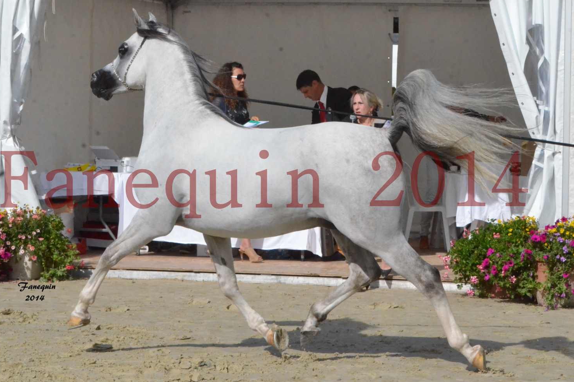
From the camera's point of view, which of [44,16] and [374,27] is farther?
[374,27]

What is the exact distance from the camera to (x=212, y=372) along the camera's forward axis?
27.0ft

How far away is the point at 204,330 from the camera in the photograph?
1053 centimetres

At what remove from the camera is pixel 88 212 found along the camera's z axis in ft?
60.9

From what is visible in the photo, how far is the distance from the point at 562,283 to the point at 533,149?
120 inches

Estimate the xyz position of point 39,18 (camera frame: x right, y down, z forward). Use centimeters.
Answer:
(-249, -174, 1517)

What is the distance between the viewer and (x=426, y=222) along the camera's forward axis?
57.9ft

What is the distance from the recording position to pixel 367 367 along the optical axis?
850cm

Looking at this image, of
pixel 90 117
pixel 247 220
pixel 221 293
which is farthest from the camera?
pixel 90 117

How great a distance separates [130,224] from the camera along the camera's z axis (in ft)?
29.3

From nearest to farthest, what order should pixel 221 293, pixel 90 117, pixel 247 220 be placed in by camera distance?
pixel 247 220
pixel 221 293
pixel 90 117

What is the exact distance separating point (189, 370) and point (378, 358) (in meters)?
1.29

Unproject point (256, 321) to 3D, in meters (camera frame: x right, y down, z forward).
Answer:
(-0.18, 0.77, 8.98)

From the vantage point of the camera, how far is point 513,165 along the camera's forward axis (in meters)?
14.5

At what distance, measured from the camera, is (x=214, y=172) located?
8420 millimetres

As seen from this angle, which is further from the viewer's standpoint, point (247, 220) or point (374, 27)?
point (374, 27)

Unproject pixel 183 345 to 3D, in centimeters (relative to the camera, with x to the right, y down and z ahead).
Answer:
(-65, 97, 952)

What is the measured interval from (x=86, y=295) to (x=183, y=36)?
12817 millimetres

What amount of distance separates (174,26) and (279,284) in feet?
26.8

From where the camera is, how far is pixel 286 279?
1416cm

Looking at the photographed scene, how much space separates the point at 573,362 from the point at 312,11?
42.3 feet

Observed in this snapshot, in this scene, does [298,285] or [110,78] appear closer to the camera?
[110,78]

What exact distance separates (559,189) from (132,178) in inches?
215
